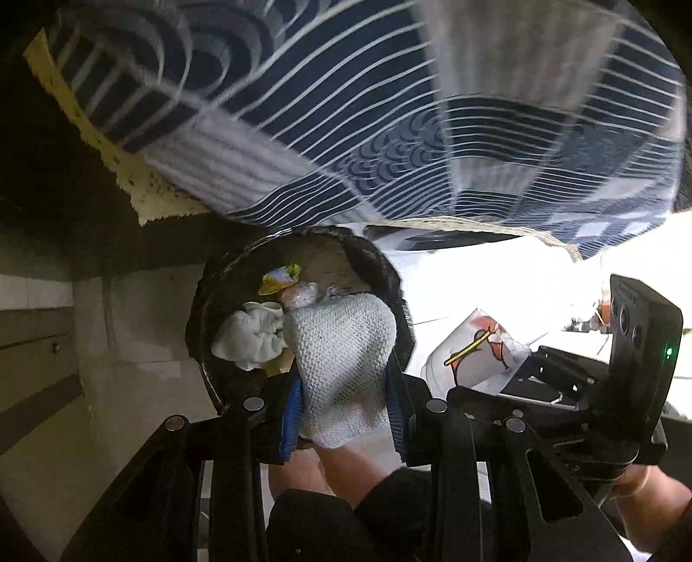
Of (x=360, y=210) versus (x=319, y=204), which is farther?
(x=360, y=210)

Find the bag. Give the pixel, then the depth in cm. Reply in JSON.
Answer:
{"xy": [476, 355], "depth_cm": 14.6}

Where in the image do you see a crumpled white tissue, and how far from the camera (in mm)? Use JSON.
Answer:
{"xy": [251, 337], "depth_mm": 273}

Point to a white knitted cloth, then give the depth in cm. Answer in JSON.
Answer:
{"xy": [344, 359], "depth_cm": 9.8}

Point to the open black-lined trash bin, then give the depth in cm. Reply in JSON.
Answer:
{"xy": [389, 277], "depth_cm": 30.5}

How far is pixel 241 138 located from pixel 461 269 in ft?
3.624

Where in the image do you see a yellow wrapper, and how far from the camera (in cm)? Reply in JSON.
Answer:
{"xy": [277, 279], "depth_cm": 32.3}

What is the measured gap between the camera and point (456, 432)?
0.210 feet

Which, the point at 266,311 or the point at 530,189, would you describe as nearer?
the point at 530,189

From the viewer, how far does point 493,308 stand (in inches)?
45.08

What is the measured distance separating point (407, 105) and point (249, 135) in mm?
71

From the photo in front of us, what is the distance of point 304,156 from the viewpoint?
112mm

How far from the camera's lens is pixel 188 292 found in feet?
2.156

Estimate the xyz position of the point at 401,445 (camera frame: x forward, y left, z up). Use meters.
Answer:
(0.074, -0.017, -0.050)

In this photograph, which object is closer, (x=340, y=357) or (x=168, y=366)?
(x=340, y=357)

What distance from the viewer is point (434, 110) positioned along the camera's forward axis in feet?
0.355

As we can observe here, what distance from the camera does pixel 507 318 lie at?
1193 millimetres

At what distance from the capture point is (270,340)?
28.6cm

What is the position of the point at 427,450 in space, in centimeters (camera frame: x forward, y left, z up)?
(6.5, -2.3, -4.7)

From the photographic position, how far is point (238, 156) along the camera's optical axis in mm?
92

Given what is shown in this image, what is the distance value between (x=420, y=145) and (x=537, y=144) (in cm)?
7.8

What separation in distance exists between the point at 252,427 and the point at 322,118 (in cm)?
11.2
